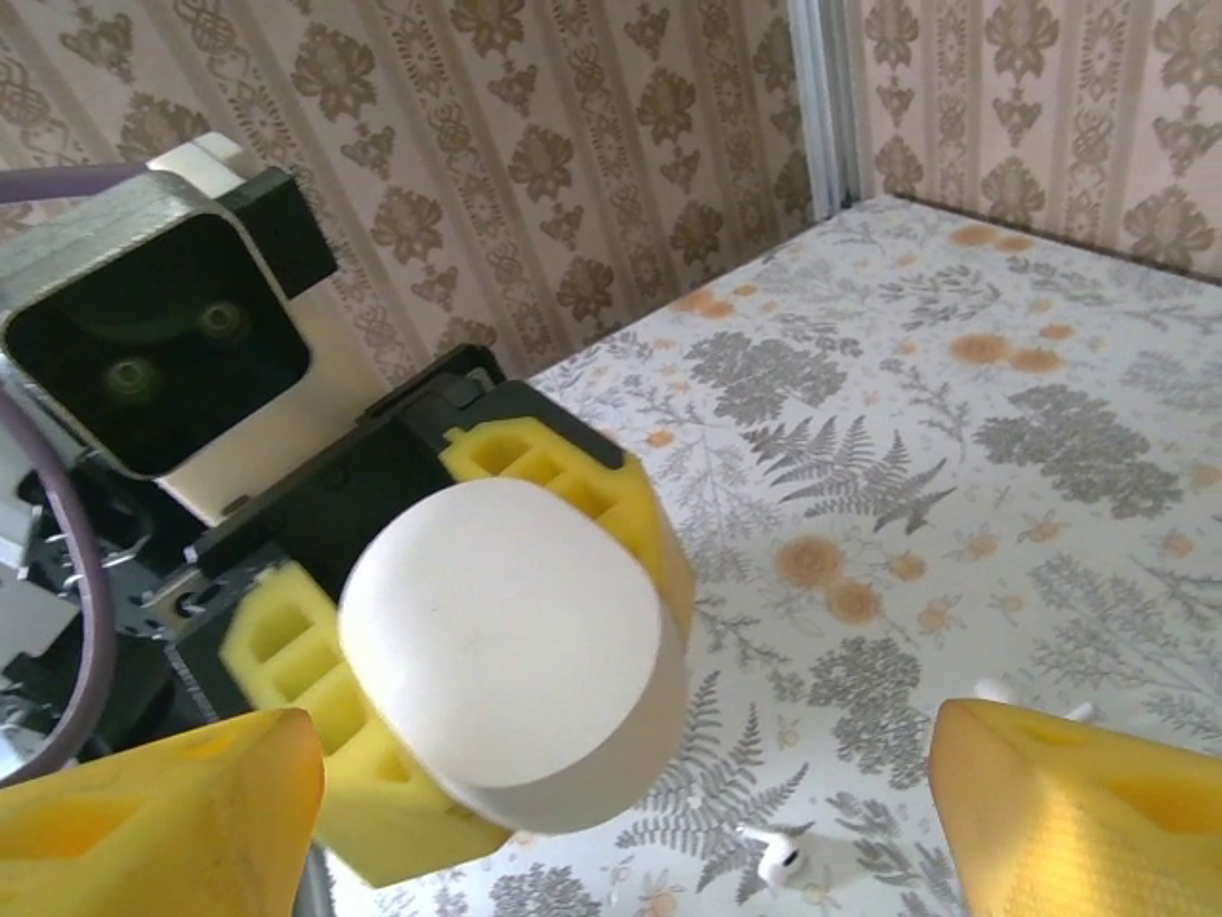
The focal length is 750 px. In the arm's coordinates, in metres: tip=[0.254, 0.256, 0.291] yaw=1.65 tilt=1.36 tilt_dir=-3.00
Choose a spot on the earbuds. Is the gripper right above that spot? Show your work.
Earbuds: pixel (781, 853)
Going straight down, the gripper lands at: (626, 742)
Error right in the image ≈ 0.002 m
Error up in the image ≈ 0.100 m, after correcting for the viewing angle (in raw pixels, the point is below the landing spot)
Image right, in the arm's axes = (cos(yaw), sin(yaw)) = (cos(1.65), sin(1.65)) = (-0.079, 0.997)
Image up, in the arm's axes = (-sin(yaw), cos(yaw)) = (-0.997, -0.079)
Move = error right × image right + error up × image up = 0.002 × (-0.079, 0.997) + 0.100 × (-0.997, -0.079) = (-0.100, -0.006) m
New position = tip + move = (0.254, 0.256) + (-0.100, -0.006) = (0.154, 0.250) m
Length of the move = √((-0.100)² + (-0.006)²) = 0.100 m
Lined up (within 0.02 m)? 0.100 ≥ 0.02, so no
